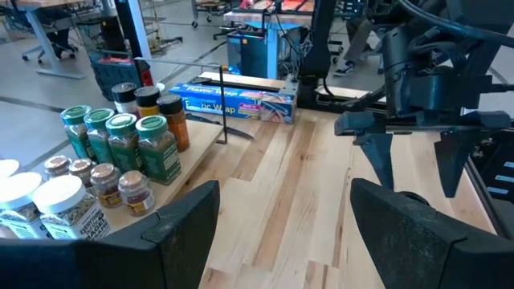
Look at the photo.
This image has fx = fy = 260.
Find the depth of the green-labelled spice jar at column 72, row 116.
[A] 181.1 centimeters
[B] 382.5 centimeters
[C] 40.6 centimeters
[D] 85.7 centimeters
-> C
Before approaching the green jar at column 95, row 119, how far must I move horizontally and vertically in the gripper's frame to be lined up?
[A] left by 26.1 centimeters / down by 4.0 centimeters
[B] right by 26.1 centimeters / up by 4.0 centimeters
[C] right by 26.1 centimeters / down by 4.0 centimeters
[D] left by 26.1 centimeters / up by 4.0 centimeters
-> A
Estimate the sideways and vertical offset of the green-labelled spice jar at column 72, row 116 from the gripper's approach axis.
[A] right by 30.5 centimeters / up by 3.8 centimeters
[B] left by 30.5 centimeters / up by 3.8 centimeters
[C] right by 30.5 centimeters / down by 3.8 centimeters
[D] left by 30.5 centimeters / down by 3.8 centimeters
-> D
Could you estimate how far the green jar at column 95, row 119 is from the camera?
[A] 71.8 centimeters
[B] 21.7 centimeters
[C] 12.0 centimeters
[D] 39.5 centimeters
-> D
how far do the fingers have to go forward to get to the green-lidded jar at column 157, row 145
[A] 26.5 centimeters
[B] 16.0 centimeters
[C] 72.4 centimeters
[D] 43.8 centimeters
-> A
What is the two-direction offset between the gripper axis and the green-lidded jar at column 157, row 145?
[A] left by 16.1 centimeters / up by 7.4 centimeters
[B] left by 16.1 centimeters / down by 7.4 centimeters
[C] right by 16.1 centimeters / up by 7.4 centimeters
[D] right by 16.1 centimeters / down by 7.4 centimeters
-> B
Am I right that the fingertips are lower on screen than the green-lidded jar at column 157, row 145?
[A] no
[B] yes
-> B
